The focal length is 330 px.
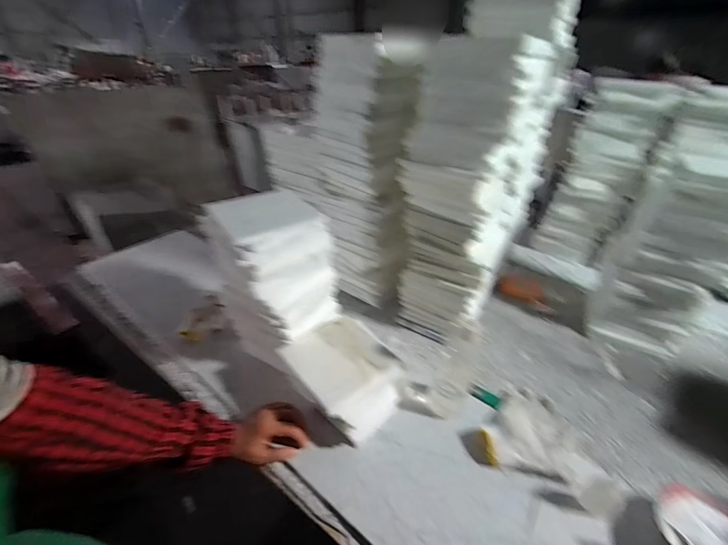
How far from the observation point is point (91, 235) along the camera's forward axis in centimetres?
215.5

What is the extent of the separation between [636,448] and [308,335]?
0.593 meters

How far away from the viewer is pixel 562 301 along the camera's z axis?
82.1 cm

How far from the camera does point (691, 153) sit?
836 millimetres

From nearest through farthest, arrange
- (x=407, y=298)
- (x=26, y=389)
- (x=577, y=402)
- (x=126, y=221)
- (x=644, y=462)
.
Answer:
(x=26, y=389) < (x=644, y=462) < (x=577, y=402) < (x=407, y=298) < (x=126, y=221)

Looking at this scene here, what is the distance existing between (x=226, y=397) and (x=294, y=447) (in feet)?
0.596

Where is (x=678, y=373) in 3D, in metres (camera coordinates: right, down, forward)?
(0.648, 0.209, 0.671)

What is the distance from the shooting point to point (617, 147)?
32.46 inches

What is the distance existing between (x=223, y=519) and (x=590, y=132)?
164.3 centimetres

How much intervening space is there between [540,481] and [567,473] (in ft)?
0.139

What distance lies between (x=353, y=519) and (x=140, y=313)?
67.9cm

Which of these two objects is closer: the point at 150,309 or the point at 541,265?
the point at 150,309

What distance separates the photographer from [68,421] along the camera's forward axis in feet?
1.273

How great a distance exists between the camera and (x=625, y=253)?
70.8 cm

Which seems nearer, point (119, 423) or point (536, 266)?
point (119, 423)

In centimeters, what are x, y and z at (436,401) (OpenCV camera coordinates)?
(13.3, 23.6, 59.7)

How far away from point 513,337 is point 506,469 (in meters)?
0.317

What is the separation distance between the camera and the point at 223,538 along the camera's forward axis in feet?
3.474

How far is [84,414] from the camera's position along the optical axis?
40.0 centimetres

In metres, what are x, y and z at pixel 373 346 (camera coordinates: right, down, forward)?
(0.017, 0.133, 0.584)

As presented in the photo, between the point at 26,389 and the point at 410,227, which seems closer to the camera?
the point at 26,389

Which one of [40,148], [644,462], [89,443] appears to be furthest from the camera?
[40,148]

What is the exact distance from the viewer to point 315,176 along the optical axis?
765mm
